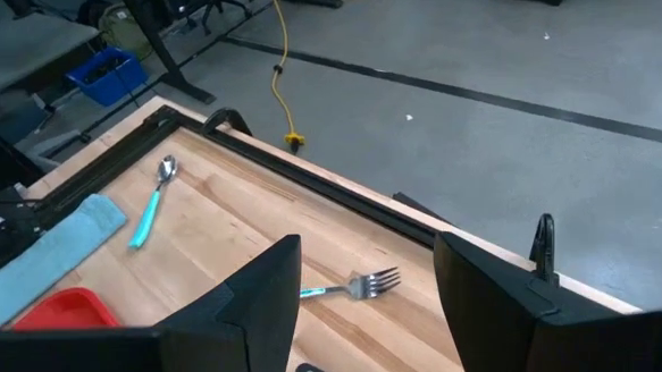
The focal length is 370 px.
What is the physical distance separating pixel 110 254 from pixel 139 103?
8.383 feet

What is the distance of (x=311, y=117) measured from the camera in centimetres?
214.3

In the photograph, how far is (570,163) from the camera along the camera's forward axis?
1488mm

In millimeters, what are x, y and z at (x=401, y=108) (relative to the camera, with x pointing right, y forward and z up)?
(380, 1992, 420)

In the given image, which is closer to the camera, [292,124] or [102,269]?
[102,269]

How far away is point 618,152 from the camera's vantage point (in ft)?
4.824

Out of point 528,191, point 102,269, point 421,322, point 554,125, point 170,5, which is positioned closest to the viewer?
point 421,322

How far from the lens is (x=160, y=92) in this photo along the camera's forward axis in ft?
9.316

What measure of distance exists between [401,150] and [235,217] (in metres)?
1.329

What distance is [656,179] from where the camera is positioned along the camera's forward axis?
1352mm

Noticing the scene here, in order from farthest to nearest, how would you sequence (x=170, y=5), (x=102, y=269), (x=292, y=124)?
(x=170, y=5)
(x=292, y=124)
(x=102, y=269)

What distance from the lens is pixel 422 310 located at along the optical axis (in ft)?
1.314

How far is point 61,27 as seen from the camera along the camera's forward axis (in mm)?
1006

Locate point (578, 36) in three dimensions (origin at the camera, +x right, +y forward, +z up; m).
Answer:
(1.376, 2.027, 0.830)

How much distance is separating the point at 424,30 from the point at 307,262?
240.3 centimetres

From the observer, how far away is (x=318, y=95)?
2280 mm

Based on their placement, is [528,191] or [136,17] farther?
[136,17]

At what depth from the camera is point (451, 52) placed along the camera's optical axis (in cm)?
222.8

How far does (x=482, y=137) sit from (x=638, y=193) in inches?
24.28

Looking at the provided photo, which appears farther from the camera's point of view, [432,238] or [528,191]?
[528,191]

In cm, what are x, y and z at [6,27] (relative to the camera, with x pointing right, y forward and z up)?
(-98.9, 111.3, 48.2)

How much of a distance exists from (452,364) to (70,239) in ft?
2.023

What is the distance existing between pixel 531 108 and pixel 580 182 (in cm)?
48.7
